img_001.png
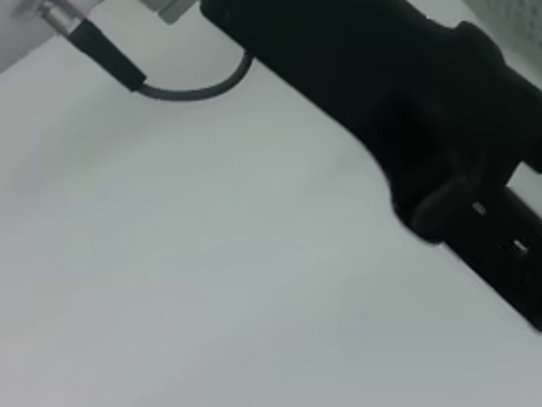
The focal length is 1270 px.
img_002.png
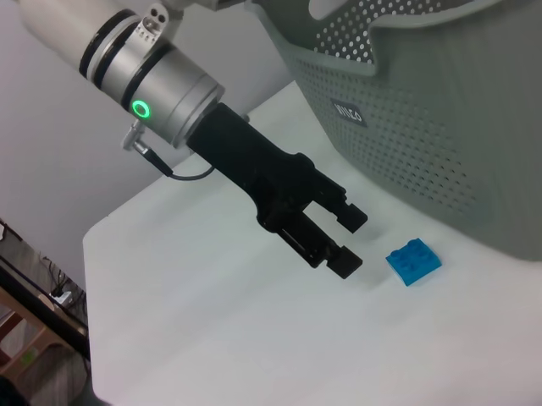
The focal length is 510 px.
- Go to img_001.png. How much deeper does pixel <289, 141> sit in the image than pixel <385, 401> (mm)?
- 147 millimeters.
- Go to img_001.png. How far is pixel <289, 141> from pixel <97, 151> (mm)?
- 133 millimeters.
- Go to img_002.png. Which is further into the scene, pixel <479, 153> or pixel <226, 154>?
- Pixel <226, 154>.
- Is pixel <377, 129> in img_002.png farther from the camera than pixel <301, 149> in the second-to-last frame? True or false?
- False.
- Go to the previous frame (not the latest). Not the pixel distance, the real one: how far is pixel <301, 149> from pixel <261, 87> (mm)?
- 70 millimeters.
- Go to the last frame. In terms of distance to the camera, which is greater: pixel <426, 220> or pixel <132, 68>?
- Pixel <426, 220>.
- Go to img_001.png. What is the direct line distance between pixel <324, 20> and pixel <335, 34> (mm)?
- 5 millimeters.
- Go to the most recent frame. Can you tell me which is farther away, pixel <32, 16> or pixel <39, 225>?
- Pixel <39, 225>.
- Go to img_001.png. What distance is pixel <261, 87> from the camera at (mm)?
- 625 millimeters.
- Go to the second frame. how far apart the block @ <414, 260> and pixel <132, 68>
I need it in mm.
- 248 millimeters.
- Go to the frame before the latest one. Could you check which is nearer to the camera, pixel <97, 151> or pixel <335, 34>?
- Pixel <335, 34>.
